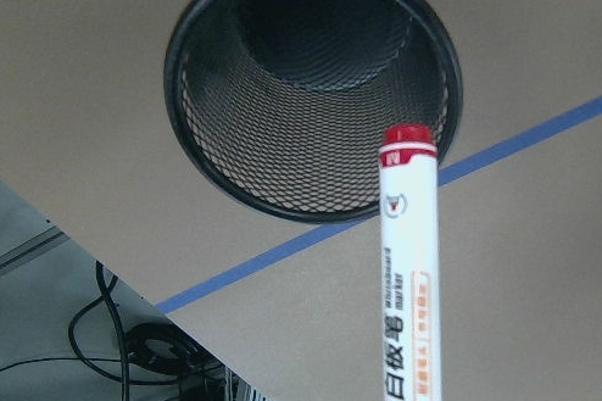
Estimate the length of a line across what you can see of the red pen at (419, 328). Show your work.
Actual size: about 1.3 cm
Edge pixels: (384, 329), (440, 328)
Size in the image = sqrt((440 - 384)^2 + (329 - 328)^2) = 56 px
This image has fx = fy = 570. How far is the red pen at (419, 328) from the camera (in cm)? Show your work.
Depth = focal length * actual size / size in the image = 570 * 1.3 / 56 = 13.2 cm
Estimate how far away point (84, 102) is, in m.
0.28
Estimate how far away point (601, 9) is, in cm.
26.2
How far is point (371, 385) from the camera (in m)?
0.45
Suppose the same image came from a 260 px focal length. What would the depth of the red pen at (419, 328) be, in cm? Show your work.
Depth = focal length * actual size / size in the image = 260 * 1.3 / 56 = 6.0 cm
